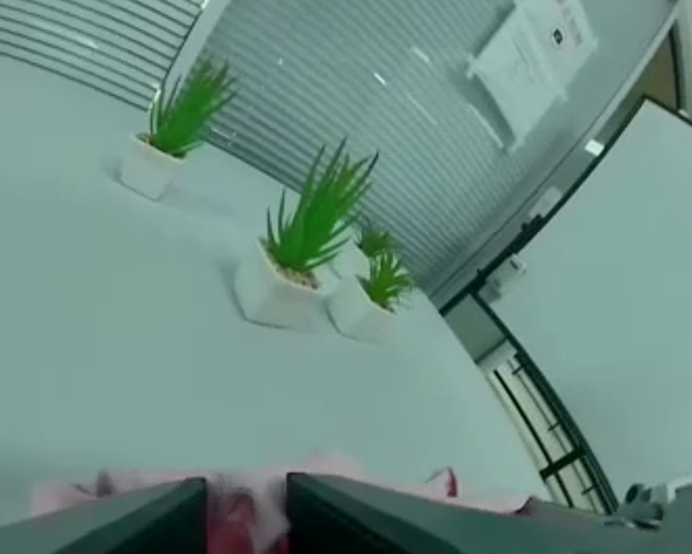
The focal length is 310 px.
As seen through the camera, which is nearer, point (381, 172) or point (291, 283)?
point (291, 283)

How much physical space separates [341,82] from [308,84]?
0.078 metres

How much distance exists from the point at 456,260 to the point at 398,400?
1.027 m

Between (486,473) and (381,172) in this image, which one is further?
(381,172)

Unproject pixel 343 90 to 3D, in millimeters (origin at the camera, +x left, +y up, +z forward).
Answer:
(-15, 420, 698)

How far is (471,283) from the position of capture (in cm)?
108.6

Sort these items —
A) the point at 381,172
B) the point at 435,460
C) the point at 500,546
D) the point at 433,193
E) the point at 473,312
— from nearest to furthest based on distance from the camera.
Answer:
the point at 500,546, the point at 435,460, the point at 381,172, the point at 433,193, the point at 473,312

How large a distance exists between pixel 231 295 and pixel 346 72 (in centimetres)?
65.5

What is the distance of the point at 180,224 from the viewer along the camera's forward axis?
0.253m

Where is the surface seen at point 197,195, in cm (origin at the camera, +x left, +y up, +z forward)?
(16.1, 9.7, 32.8)

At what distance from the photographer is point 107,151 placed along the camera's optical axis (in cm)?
26.7

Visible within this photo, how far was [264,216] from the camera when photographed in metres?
0.420

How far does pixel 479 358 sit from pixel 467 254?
41.30 inches

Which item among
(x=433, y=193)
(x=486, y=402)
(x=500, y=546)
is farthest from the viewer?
(x=433, y=193)

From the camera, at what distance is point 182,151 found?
25.1 centimetres

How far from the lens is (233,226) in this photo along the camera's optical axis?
0.324 meters

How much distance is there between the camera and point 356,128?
765 mm

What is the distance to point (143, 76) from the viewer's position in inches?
19.25

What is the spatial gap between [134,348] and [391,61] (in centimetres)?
81.0

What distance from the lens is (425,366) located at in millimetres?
421

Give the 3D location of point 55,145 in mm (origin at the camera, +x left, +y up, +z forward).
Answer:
(256, 140, 208)

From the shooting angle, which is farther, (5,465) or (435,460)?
(435,460)

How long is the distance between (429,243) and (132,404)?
3.577ft
